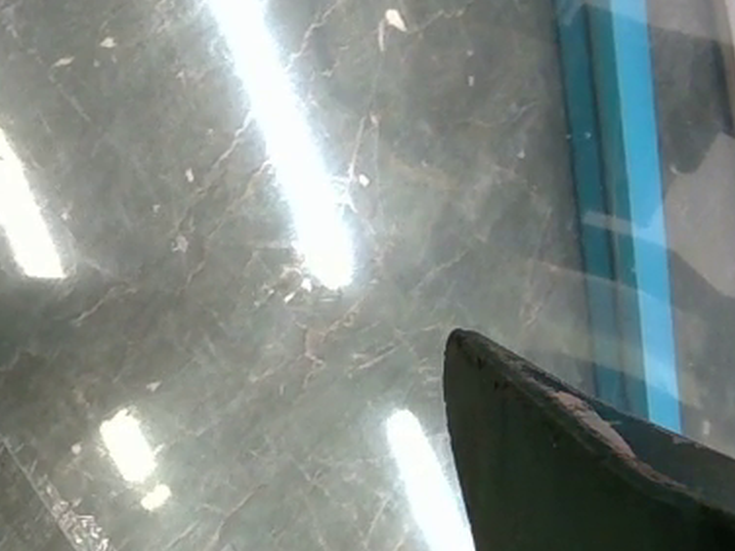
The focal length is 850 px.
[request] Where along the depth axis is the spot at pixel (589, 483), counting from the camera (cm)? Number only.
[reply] 9.8
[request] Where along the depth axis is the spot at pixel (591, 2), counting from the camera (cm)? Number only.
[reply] 26.3
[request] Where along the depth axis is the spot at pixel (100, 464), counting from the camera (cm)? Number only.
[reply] 16.7
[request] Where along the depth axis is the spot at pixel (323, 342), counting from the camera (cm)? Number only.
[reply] 21.1
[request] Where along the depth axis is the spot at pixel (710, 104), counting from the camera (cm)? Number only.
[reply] 35.4
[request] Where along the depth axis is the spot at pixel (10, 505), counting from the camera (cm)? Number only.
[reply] 15.3
